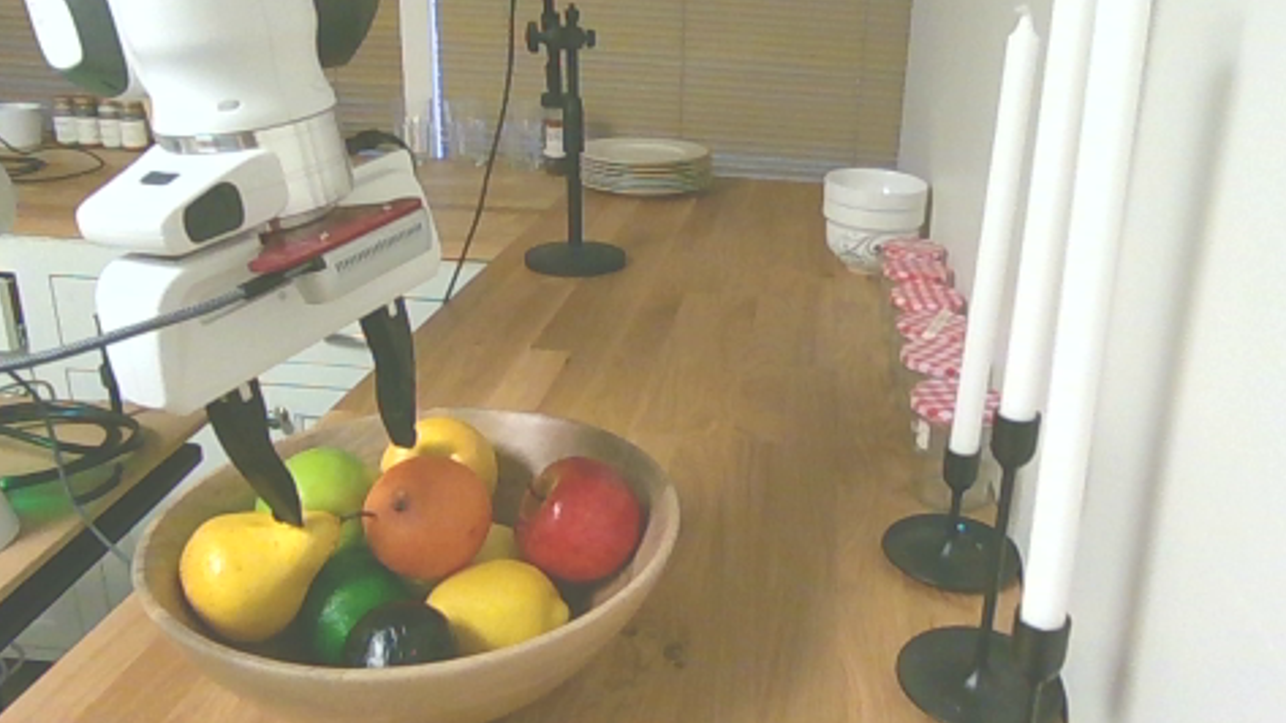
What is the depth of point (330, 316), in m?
0.59
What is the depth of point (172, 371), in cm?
50.9
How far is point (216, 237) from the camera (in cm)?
51.3
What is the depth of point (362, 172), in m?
0.60
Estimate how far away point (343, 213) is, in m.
0.59
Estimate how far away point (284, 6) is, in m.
0.51
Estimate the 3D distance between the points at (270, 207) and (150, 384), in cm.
9.9
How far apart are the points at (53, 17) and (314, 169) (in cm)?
14.5
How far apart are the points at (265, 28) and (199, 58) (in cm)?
3.2
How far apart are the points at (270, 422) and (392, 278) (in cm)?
10.7
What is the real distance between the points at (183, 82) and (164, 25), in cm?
2.7
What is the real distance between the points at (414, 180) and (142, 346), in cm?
18.7
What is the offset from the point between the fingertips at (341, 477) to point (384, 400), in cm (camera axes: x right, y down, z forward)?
2.0, -4.3, 1.9
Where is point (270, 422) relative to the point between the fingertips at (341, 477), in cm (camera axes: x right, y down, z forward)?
-1.5, -3.9, -6.2
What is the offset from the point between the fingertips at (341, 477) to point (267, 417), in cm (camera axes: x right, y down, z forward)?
-1.5, -4.2, -6.4
